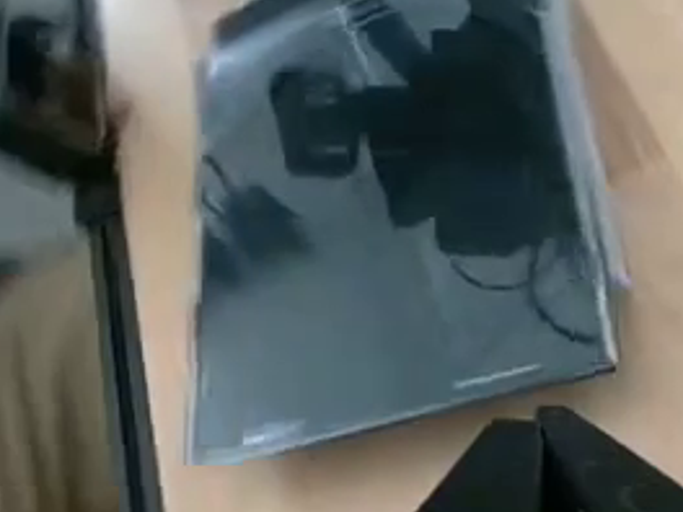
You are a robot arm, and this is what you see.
From where the camera stands, is point (x=635, y=277) or point (x=285, y=280) closer? point (x=635, y=277)
I wonder if point (x=560, y=91) is further away from the camera than point (x=81, y=153). no
Which is the more distant of point (x=366, y=389) and point (x=94, y=65)? point (x=94, y=65)
Give me the range from the camera to point (x=557, y=298). Round it. Don't use digits. twenty-one centimetres
